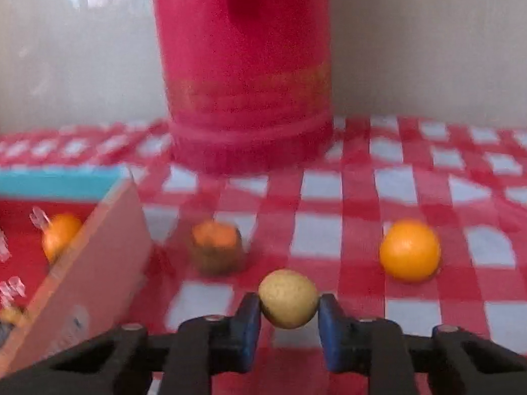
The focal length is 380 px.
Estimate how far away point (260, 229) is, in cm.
24.3
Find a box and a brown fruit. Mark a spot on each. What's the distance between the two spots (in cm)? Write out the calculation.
Box: at (97, 275), depth ≈ 16.1 cm
Brown fruit: at (217, 250), depth ≈ 19.9 cm
Gap across the image ≈ 5.3 cm
Depth gap = 19.9 - 16.1 = 3.8 cm
Straight-line distance = √(gap across the image² + depth gap²) = √(5.3² + 3.8²) = 6.5 cm
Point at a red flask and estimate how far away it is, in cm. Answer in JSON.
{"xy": [244, 22], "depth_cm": 22.7}
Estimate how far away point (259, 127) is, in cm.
27.5
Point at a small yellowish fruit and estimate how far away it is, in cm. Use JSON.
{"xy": [288, 299], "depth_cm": 12.6}
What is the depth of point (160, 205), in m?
0.269
